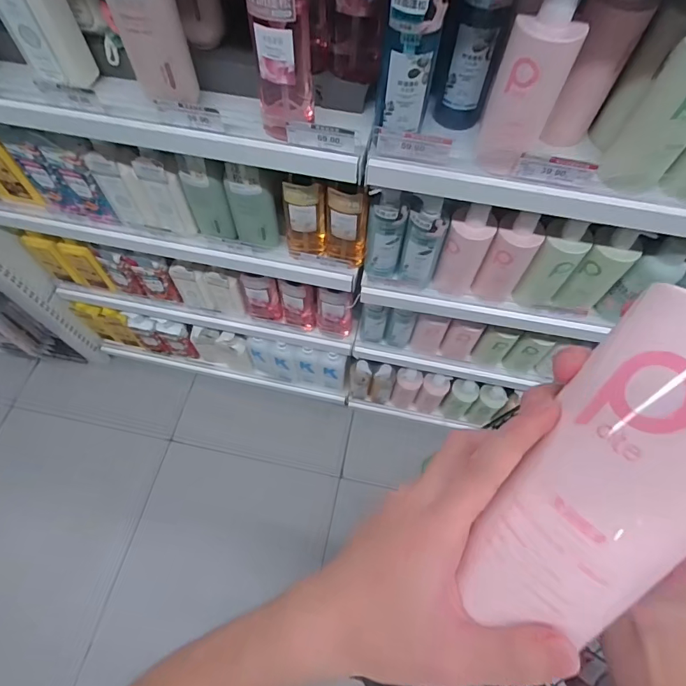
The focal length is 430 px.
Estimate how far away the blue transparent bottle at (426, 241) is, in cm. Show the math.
Endpoints: (433, 197), (414, 286)
Real size ≈ 16.9 cm
Size in pixels = √((433 − 414)² + (286 − 197)²) = 91 px
Depth = focal length × real size ÷ size in pixels = 430 × 16.9 ÷ 91 = 79.9 cm
